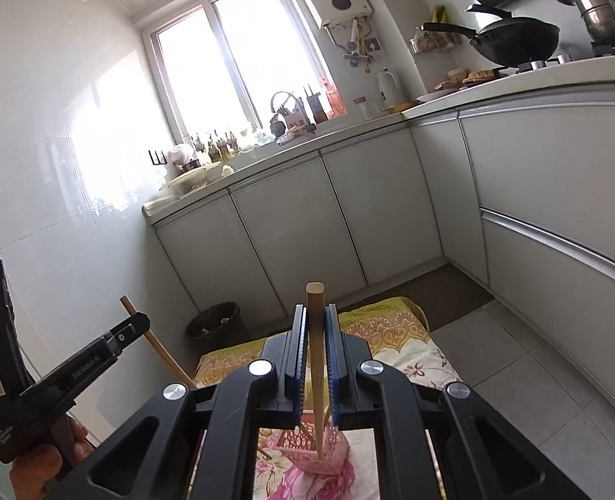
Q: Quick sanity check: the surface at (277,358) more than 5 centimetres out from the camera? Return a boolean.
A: True
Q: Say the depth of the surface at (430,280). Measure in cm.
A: 124.0 centimetres from the camera.
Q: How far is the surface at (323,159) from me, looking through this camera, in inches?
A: 42.5 inches or so.
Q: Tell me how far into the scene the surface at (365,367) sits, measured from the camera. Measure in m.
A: I'd estimate 0.079 metres.
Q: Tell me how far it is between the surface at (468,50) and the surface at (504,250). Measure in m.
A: About 1.077 metres apart.
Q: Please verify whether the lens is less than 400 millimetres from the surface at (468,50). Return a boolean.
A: False
